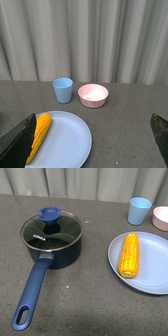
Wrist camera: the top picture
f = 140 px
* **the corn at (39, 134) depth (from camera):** 0.379 m
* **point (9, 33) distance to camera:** 0.591 m
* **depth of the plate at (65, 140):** 0.405 m
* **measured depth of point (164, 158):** 0.088 m
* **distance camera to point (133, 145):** 0.399 m
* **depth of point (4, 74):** 0.714 m
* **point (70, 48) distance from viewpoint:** 0.663 m
